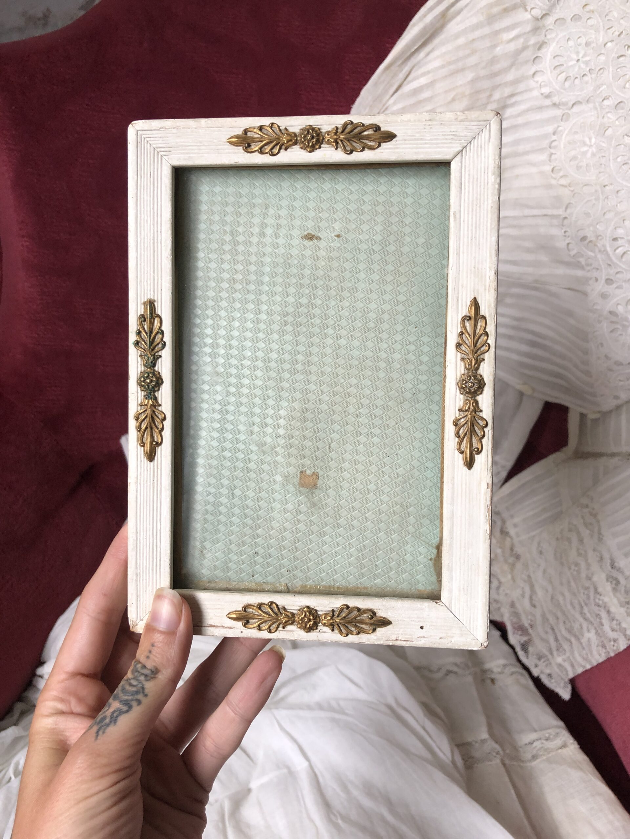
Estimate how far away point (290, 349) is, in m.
0.258
